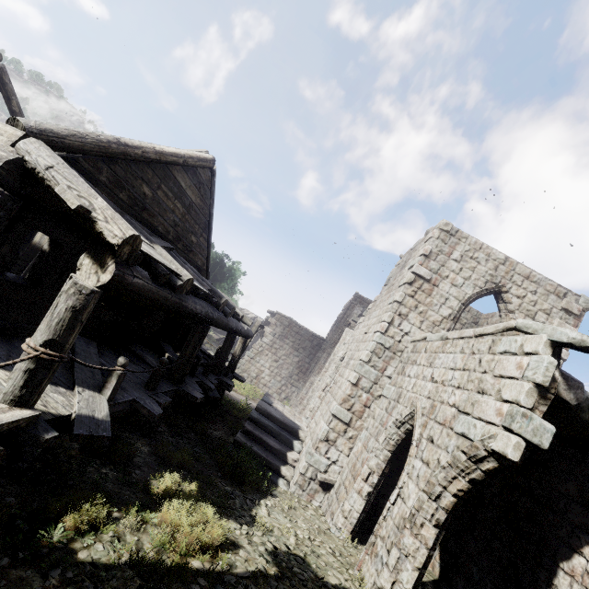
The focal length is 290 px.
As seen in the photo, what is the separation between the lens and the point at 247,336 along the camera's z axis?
14.1 m

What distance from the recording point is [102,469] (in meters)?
5.18

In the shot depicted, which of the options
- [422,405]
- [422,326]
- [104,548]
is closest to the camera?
[104,548]

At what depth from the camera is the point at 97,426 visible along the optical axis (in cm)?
431

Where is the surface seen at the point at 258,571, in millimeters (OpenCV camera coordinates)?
(-531, 4042, 4305)

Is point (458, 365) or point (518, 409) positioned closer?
point (518, 409)

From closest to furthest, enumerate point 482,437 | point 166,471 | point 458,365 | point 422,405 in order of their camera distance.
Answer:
point 482,437 < point 166,471 < point 458,365 < point 422,405

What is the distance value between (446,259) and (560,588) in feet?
28.7

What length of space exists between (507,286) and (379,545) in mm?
9478

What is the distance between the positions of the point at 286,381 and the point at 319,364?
4.33 metres

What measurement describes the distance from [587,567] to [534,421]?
3.78m

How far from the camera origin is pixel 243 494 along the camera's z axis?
7.12 m

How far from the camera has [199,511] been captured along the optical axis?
16.1 ft

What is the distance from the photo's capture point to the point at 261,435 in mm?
10797

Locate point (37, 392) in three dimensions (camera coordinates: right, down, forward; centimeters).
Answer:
(-322, 123, 369)

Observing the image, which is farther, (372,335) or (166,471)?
(372,335)

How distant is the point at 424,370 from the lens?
26.6ft

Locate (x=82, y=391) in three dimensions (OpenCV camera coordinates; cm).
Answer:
(-350, 160, 486)

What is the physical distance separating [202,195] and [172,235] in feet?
5.35

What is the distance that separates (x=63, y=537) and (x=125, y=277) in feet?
10.5

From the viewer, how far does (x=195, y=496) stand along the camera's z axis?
5.51 metres

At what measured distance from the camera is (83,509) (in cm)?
385

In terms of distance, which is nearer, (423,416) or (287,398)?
(423,416)
